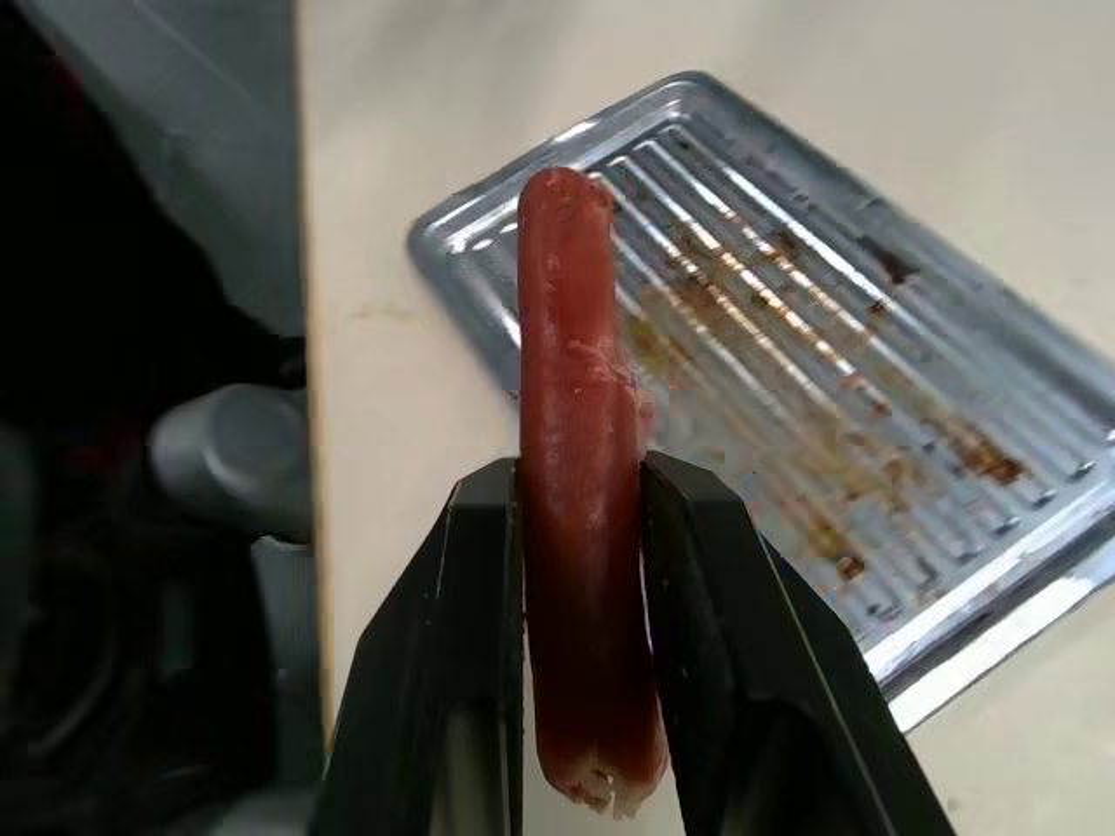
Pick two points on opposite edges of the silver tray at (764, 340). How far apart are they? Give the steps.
Physical size ≈ 22.5 cm
Edges: (538, 147), (1074, 605)
Apparent size = √((1074 − 538)² + (605 − 147)²) = 705 px
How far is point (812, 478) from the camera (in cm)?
19.8
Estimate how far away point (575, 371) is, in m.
0.09
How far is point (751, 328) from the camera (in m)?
0.22
